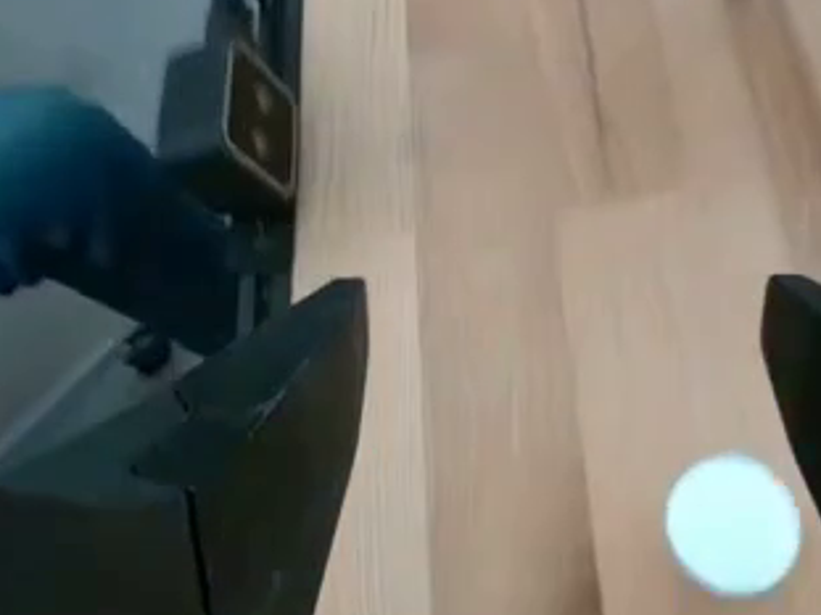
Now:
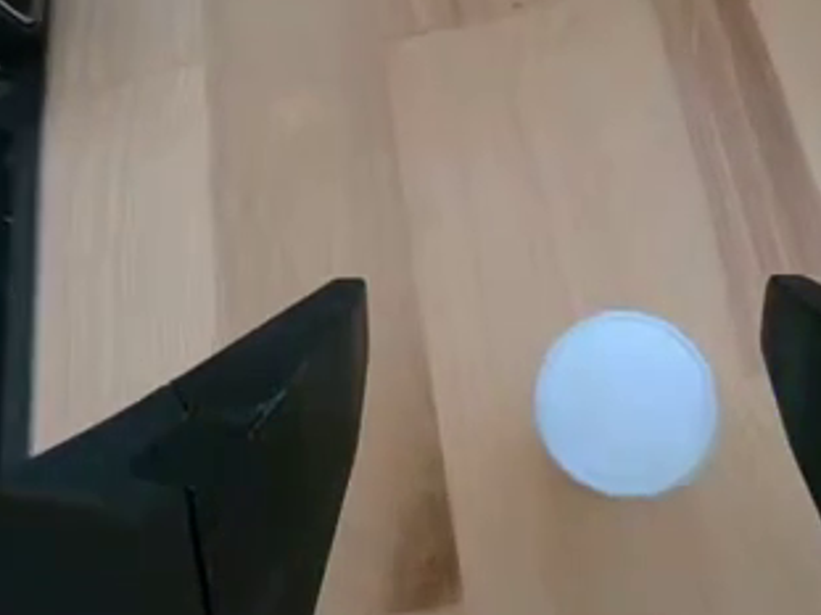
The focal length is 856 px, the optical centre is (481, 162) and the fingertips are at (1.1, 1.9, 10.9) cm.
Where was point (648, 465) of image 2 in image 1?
[751, 570]
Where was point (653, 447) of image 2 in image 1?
[754, 556]
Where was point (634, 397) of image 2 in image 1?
[738, 519]
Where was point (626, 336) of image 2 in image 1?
[735, 474]
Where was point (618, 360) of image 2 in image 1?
[730, 491]
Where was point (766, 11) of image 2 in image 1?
out of view
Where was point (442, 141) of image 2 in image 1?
[598, 299]
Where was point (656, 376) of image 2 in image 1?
[757, 503]
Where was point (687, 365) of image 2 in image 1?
[779, 496]
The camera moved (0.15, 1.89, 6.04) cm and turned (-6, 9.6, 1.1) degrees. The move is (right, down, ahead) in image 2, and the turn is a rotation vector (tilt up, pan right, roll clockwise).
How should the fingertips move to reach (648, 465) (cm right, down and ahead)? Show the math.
In image 1: (751, 570)
Lens distortion: small
Without the rotation = (751, 570) rotated by (6, -9.6, -1.1) degrees = (598, 449)
Shift in x = 598 − 648 = -50 px
Pixels from centre = 598 − 481 = 117 px
Depth = (focal length × move right − pixels from centre × move ahead) / shift = (856 × 0.15 − 117 × 6.04) / (-50) = (128.4 − 706.68) / (-50) = -578.28 / (-50) = 11.6 cm
Right of the camera = (x − centre x) × depth / focal length = (648 − 481) × 11.6 / 856 = 2.3 cm
Down from the camera = (y − centre y) × depth / focal length = (465 − 162) × 11.6 / 856 = 4.1 cm
From the fingertips = (right, down, depth) − fingertips = (2.3, 4.1, 11.6) − (1.1, 1.9, 10.9) = (1.2, 2.2, 0.7) cm
Would closing now pinch that exact spot? no
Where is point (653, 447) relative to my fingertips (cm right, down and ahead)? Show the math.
In image 1: (754, 556)
Lens distortion: small
Without the rotation = (754, 556) rotated by (6, -9.6, -1.1) degrees = (601, 436)
Shift in x = 601 − 653 = -52 px
Pixels from centre = 601 − 481 = 120 px
Depth = (focal length × move right − pixels from centre × move ahead) / shift = (856 × 0.15 − 120 × 6.04) / (-52) = (128.4 − 724.8) / (-52) = -596.4 / (-52) = 11.5 cm
Right of the camera = (x − centre x) × depth / focal length = (653 − 481) × 11.5 / 856 = 2.3 cm
Down from the camera = (y − centre y) × depth / focal length = (447 − 162) × 11.5 / 856 = 3.8 cm
From the fingertips = (right, down, depth) − fingertips = (2.3, 3.8, 11.5) − (1.1, 1.9, 10.9) = (1.2, 1.9, 0.6) cm
Would closing now pinch that exact spot? no
